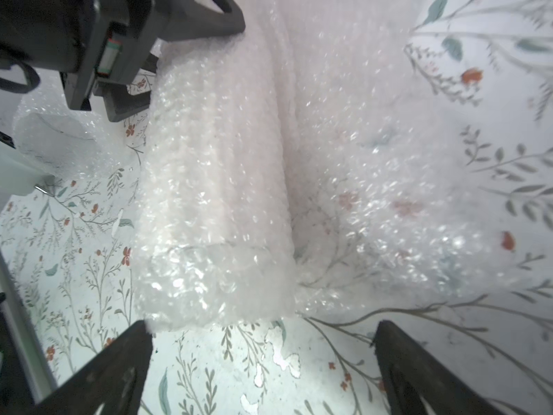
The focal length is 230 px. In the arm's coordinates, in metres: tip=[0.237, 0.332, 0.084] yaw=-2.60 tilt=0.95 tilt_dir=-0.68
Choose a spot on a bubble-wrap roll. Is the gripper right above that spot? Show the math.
Bubble-wrap roll: at (215, 264)
Where the gripper would land: (310, 327)
Gap right in the picture ≈ -0.019 m
Gap up in the picture ≈ 0.027 m
Picture right, in the arm's axes = (cos(yaw), sin(yaw)) = (cos(-2.60), sin(-2.60)) = (-0.857, -0.516)
Picture up, in the arm's axes = (-sin(yaw), cos(yaw)) = (0.516, -0.857)
Move = gap right · picture right + gap up · picture up = -0.019 · (-0.857, -0.516) + 0.027 · (0.516, -0.857) = (0.030, -0.013) m
Target = tip + move = (0.237, 0.332) + (0.030, -0.013) = (0.267, 0.319) m
Distance to move = √(0.030² + (-0.013)²) = 0.033 m
Lined up (within 0.02 m)? 0.033 ≥ 0.02, so no
